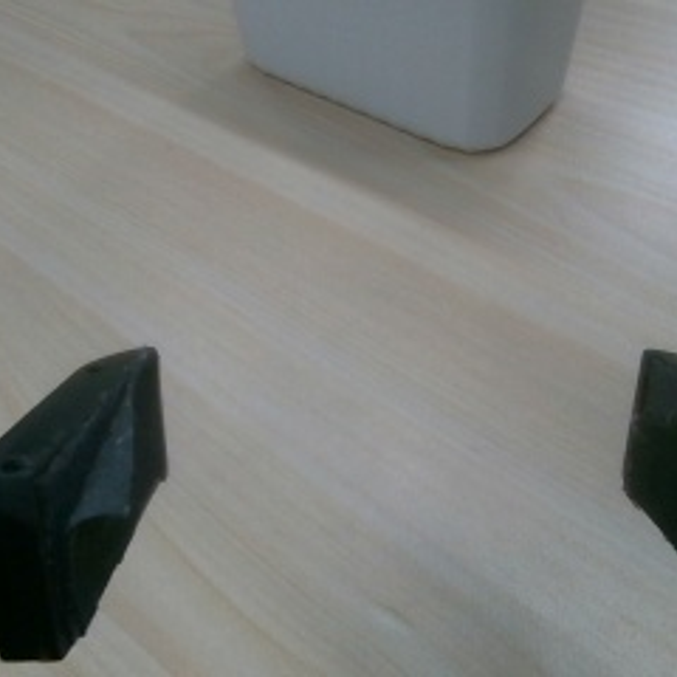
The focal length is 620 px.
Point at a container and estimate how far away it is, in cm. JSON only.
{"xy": [449, 66], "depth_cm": 21.0}
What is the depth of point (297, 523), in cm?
16.0
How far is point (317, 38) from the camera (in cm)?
24.2
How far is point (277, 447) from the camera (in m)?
0.173
